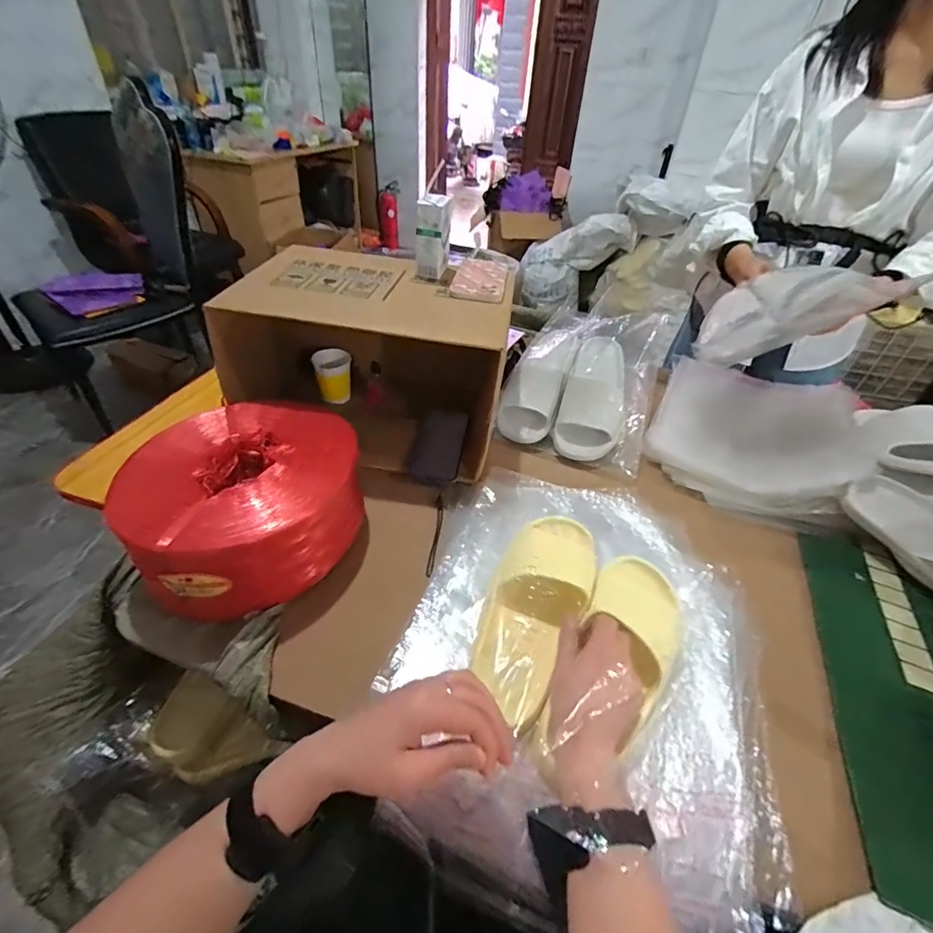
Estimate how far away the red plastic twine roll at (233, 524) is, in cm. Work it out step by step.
Endpoints: (102, 511), (364, 511)
Physical size ≈ 32.7 cm
Size in pixels = 364 - 102 = 262 px
Focal length ≈ 460 px
Depth = focal length · physical size / size in pixels = 460 · 32.7 / 262 = 57.4 cm
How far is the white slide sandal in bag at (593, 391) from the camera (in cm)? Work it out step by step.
Endpoints: (613, 338), (577, 462)
Physical size ≈ 23.1 cm
Size in pixels = √((613 - 577)² + (462 - 338)²) = 129 px
Depth = focal length · physical size / size in pixels = 460 · 23.1 / 129 = 82.4 cm
